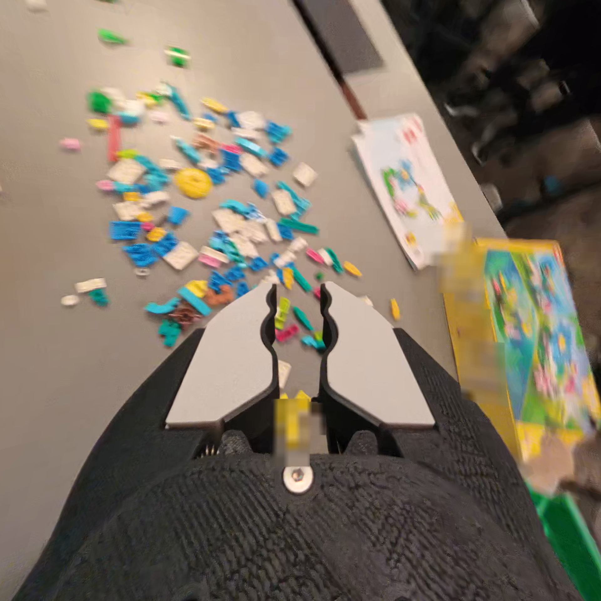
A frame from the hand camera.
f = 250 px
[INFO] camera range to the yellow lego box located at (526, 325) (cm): 31.9
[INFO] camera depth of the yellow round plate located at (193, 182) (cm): 25.5
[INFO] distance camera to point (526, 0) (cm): 229.1
